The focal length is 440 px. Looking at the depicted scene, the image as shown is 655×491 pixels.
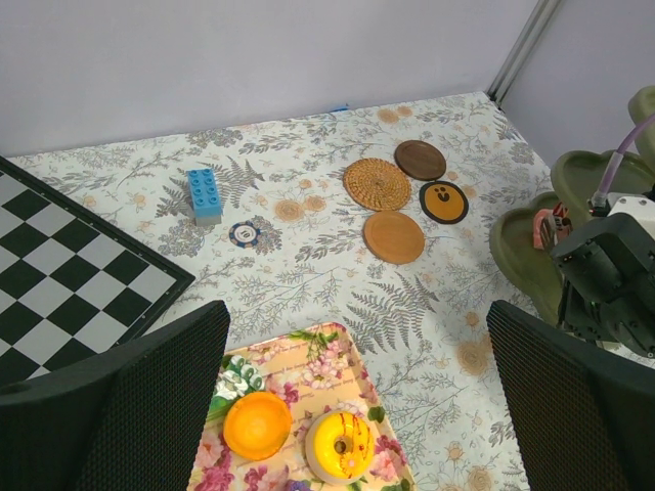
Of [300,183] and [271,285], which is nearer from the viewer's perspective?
[271,285]

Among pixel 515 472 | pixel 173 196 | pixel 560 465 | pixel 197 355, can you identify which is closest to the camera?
pixel 560 465

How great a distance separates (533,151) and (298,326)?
57.7cm

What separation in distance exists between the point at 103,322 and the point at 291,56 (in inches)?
17.03

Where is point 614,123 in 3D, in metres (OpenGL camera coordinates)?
(0.501, 0.214, -0.724)

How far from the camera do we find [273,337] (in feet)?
1.69

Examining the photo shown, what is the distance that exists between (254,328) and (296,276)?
0.287ft

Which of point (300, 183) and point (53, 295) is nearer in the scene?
point (53, 295)

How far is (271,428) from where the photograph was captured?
1.392 ft

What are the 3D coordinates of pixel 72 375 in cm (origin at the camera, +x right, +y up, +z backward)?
(-4.8, -2.5, -8.7)

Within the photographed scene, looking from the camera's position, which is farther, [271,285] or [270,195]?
[270,195]

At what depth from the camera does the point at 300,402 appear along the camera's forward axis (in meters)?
0.47

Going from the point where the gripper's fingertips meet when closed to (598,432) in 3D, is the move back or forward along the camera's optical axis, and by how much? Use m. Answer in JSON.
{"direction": "back", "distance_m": 0.072}

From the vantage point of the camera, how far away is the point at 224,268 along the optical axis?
1.820 ft

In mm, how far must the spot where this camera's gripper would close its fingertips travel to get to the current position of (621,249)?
281

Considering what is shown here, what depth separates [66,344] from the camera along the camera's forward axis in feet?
1.49

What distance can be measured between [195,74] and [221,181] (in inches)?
5.72

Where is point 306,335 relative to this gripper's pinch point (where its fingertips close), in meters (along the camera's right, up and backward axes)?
(-0.035, -0.083, -0.363)

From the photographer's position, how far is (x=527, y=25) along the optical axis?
795 millimetres

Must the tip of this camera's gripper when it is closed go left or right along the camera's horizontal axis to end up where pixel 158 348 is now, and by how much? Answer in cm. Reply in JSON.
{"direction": "left", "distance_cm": 4.9}

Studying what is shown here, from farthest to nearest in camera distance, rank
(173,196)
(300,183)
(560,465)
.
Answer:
(300,183) → (173,196) → (560,465)

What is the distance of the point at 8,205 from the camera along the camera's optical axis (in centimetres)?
53.2

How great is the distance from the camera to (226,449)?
1.425 ft

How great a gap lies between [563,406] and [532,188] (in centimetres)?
73.7

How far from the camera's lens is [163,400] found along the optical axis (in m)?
0.10

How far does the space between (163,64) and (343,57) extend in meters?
0.27

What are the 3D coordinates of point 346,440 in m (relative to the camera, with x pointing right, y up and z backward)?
(0.020, -0.197, -0.441)
